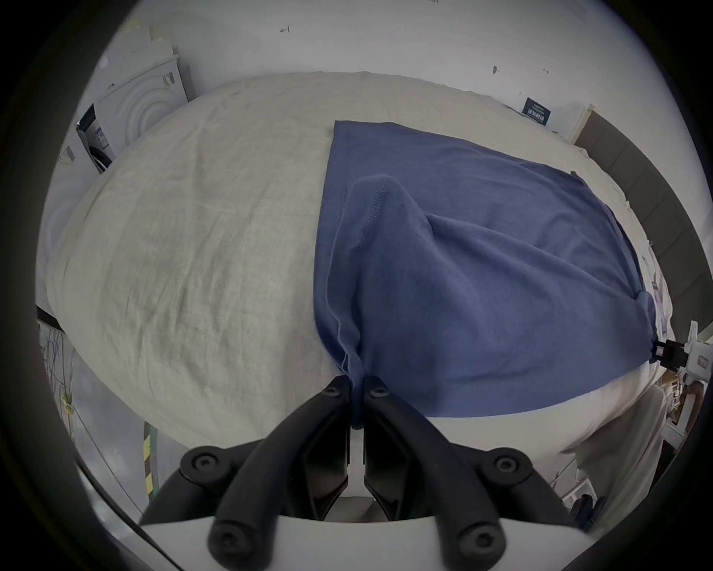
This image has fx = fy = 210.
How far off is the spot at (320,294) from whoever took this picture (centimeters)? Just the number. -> 13.0
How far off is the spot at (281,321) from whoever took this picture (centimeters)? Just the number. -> 12.2
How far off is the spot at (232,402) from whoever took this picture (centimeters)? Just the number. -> 9.9
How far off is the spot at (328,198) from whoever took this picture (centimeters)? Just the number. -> 16.8
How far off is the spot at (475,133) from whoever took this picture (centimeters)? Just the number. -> 26.6
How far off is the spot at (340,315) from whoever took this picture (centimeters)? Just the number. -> 12.6
